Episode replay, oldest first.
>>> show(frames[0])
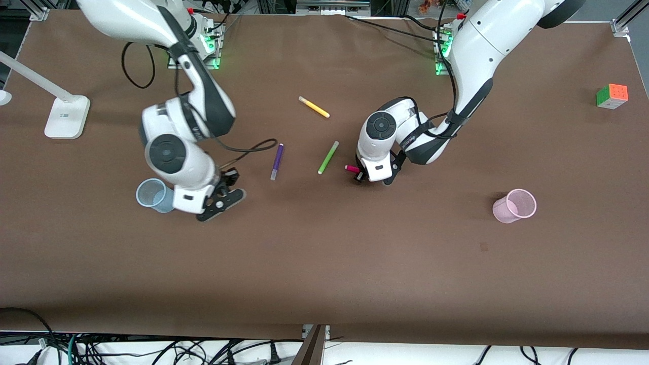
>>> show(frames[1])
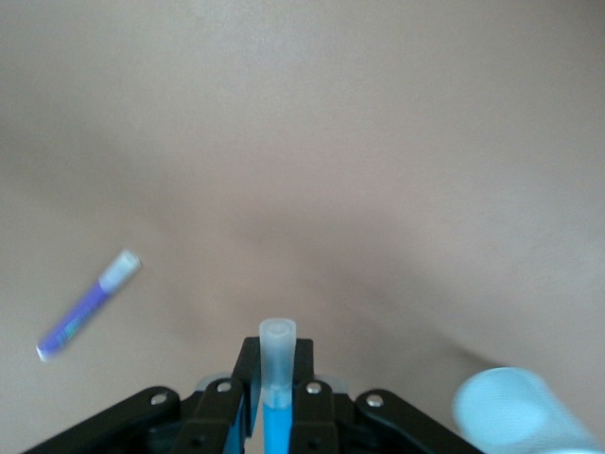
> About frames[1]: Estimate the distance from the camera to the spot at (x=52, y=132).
29.3 centimeters.
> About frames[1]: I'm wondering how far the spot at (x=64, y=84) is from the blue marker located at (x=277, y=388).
28.4 centimeters.
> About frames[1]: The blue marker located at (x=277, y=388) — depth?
15.2 centimeters.
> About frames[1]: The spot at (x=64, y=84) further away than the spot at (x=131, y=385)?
No.
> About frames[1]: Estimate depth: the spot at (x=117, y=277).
31.0 centimeters.
